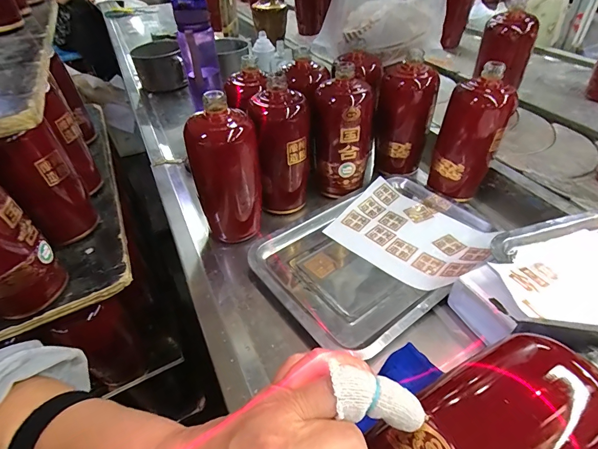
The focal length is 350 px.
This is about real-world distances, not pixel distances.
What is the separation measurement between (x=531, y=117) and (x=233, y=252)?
60.2 centimetres

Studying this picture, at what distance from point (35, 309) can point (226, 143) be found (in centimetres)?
27.2

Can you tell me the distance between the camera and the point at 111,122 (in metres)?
1.643

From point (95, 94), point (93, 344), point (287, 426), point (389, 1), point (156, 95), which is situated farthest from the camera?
point (95, 94)

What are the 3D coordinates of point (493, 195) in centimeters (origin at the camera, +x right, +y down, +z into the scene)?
(31.0, -4.6, 56.4)

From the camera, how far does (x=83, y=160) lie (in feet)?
1.933

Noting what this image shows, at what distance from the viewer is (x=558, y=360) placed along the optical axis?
0.708ft

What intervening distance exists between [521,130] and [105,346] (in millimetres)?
753

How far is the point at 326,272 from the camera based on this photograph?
443mm

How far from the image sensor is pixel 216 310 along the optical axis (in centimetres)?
39.8

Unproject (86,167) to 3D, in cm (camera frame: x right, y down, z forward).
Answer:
(-35.9, -9.6, 59.9)

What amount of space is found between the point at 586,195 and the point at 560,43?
0.674 m

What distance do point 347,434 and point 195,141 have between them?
330mm

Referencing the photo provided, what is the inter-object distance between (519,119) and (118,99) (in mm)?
1536

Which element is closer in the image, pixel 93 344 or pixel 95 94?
pixel 93 344

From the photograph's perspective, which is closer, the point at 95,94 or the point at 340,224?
the point at 340,224

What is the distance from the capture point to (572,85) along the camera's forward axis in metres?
0.756

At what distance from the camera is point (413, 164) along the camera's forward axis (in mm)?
592

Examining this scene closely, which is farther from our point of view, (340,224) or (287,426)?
(340,224)

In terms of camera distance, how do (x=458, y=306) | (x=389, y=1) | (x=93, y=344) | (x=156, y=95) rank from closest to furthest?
(x=458, y=306) → (x=93, y=344) → (x=389, y=1) → (x=156, y=95)

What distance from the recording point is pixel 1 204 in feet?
1.067

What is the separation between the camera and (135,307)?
1.822 feet

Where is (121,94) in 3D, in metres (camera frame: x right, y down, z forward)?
(-0.767, -0.564, 1.531)
